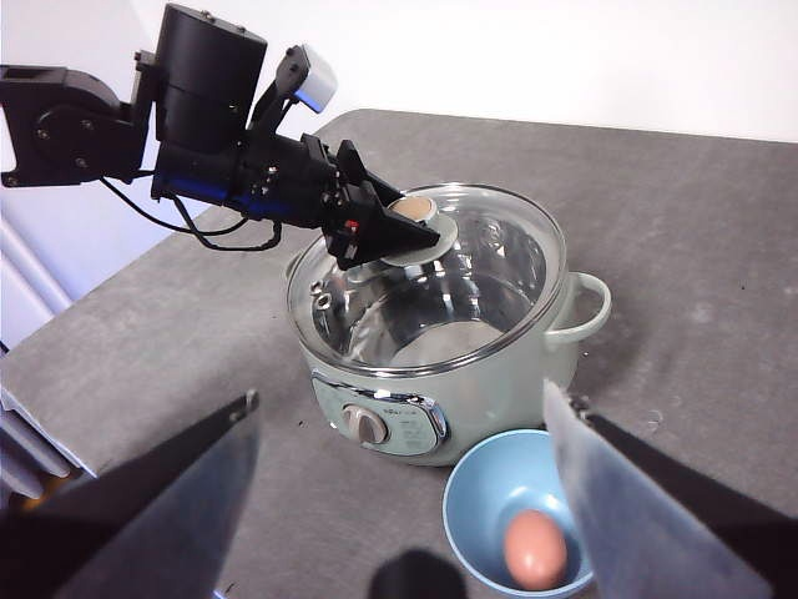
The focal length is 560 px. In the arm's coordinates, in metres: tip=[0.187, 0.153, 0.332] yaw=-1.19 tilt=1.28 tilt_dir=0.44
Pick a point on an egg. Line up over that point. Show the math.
Egg: pixel (538, 549)
Where the gripper would land: below the image
Gap right in the image ≈ 0.037 m
Gap up in the image ≈ 0.106 m
Image right, in the arm's axes = (cos(yaw), sin(yaw)) = (cos(-1.19), sin(-1.19)) = (0.372, -0.928)
Image up, in the arm's axes = (-sin(yaw), cos(yaw)) = (0.928, 0.372)
Move = gap right × image right + gap up × image up = 0.037 × (0.372, -0.928) + 0.106 × (0.928, 0.372) = (0.112, 0.005) m
New position = tip + move = (0.187, 0.153) + (0.112, 0.005) = (0.299, 0.158) m
Distance to move = √(0.112² + 0.005²) = 0.112 m
Lined up to begin with (within 0.02 m)? 0.112 ≥ 0.02, so no
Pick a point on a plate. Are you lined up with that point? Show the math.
Plate: pixel (481, 501)
Where the gripper would land: below the image
Gap right in the image ≈ 0.003 m
Gap up in the image ≈ 0.153 m
Image right, in the arm's axes = (cos(yaw), sin(yaw)) = (cos(-1.19), sin(-1.19)) = (0.372, -0.928)
Image up, in the arm's axes = (-sin(yaw), cos(yaw)) = (0.928, 0.372)
Move = gap right × image right + gap up × image up = 0.003 × (0.372, -0.928) + 0.153 × (0.928, 0.372) = (0.143, 0.054) m
New position = tip + move = (0.187, 0.153) + (0.143, 0.054) = (0.330, 0.207) m
Distance to move = √(0.143² + 0.054²) = 0.153 m
Lined up (within 0.02 m)? 0.153 ≥ 0.02, so no
